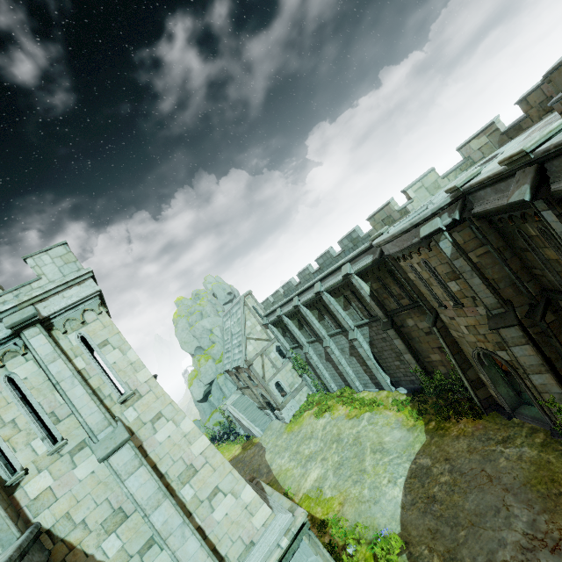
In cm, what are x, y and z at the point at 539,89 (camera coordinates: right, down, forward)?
(1150, -854, 1250)

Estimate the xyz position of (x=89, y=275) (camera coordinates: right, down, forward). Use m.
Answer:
(-6.35, -0.19, 9.30)

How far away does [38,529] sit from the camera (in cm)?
687

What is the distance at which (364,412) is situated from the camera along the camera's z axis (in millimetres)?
20781

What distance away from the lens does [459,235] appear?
34.7 feet

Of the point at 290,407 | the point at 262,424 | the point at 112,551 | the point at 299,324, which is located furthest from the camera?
the point at 262,424

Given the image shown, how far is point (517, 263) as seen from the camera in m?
9.78

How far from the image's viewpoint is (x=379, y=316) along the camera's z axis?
18.9 metres

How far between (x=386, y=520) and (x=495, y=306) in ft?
35.1

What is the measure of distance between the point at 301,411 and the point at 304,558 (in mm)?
19876

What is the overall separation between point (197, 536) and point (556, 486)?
39.8 feet

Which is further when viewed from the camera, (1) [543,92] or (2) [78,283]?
(1) [543,92]

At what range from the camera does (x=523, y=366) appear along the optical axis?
10609 mm

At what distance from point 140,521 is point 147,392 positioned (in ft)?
11.1

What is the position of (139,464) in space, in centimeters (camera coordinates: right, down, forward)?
(-399, 518, 791)

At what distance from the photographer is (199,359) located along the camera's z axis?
42.9 m

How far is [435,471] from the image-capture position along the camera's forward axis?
13375 mm

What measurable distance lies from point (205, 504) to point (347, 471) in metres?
11.2

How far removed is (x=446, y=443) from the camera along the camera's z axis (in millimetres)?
14336

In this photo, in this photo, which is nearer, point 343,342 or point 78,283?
point 78,283

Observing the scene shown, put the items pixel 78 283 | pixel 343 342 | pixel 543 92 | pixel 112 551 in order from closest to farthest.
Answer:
pixel 112 551
pixel 78 283
pixel 543 92
pixel 343 342

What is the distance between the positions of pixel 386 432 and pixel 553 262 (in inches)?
549

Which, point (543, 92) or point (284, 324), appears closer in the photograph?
point (543, 92)
